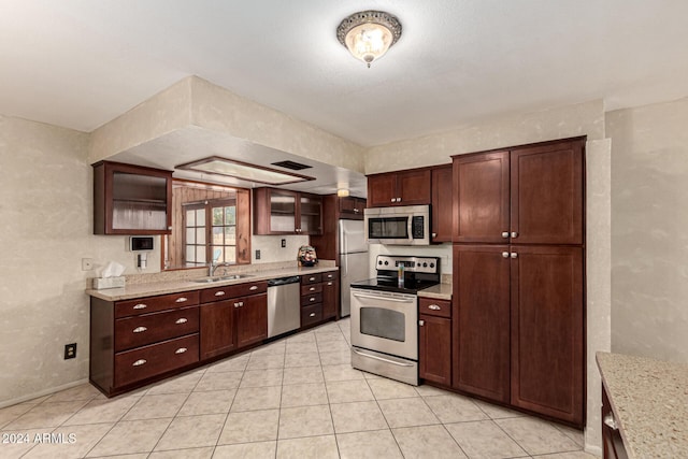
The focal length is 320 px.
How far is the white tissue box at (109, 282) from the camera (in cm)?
316.8
